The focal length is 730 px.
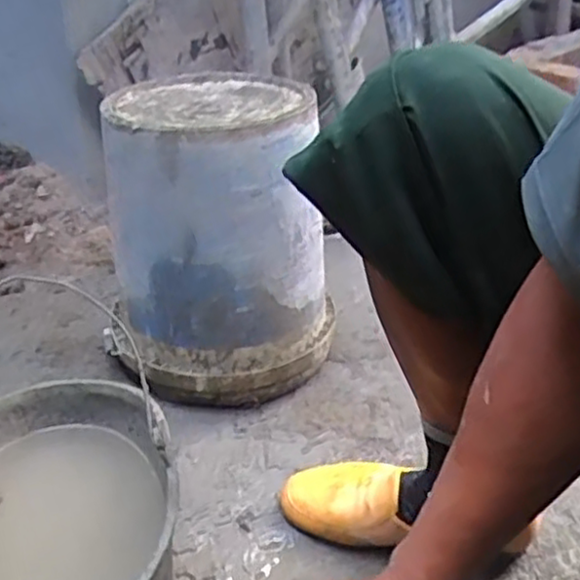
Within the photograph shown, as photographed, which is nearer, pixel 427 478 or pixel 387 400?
pixel 427 478

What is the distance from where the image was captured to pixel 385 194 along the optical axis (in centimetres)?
47.2

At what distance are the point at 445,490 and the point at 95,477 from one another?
12.62 inches

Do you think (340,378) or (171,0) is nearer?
(340,378)

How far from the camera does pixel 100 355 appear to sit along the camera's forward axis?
3.358 ft

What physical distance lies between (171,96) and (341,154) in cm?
48.9

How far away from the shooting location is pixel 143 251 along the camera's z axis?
0.853m

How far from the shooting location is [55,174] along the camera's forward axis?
1538 millimetres

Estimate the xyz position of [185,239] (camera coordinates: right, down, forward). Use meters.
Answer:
(-0.117, -0.057, 0.814)

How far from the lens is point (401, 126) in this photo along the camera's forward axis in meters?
0.442

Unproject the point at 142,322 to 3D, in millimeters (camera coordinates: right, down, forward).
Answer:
(-183, 40, 893)

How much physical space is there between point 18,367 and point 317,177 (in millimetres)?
690

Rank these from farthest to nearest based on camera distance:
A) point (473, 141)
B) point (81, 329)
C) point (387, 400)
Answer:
point (81, 329)
point (387, 400)
point (473, 141)

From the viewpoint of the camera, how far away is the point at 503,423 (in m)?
0.422

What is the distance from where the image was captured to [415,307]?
0.509 metres

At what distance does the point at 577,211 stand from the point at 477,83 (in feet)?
0.418

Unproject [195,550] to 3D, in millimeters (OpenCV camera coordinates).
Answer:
(-95, 262, 716)

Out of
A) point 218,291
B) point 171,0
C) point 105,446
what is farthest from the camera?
point 171,0

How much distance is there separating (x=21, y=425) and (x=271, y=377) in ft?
1.109

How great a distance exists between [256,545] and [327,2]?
84.6 cm

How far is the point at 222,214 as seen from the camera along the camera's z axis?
31.16 inches

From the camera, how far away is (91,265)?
51.64 inches

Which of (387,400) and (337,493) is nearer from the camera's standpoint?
(337,493)
